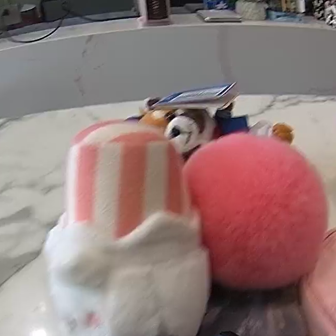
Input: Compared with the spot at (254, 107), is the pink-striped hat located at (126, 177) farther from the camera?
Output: no
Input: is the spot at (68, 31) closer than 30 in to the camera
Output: no
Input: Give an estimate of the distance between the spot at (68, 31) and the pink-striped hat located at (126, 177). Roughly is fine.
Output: around 54 in
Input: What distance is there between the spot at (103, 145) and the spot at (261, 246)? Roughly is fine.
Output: around 3 in
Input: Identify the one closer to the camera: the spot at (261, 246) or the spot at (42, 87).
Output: the spot at (261, 246)
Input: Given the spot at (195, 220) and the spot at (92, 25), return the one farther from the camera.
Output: the spot at (92, 25)
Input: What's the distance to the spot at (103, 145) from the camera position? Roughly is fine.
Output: around 6 in
